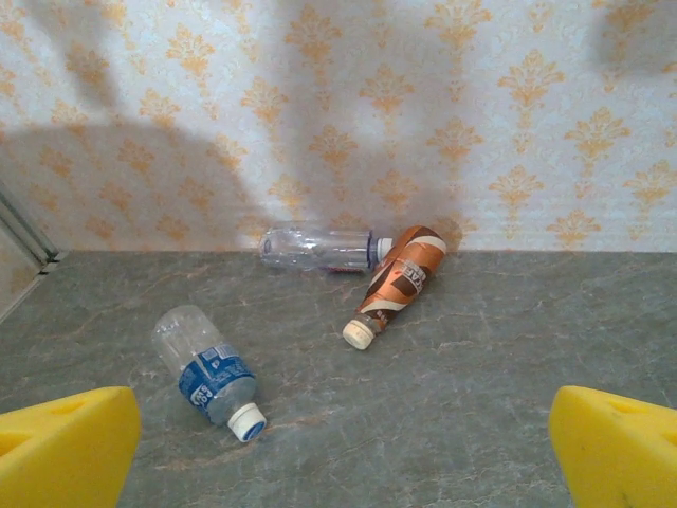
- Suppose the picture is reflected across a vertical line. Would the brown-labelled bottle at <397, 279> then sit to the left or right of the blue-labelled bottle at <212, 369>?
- left
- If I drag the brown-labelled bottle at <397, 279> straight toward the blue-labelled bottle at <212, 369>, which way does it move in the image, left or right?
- left
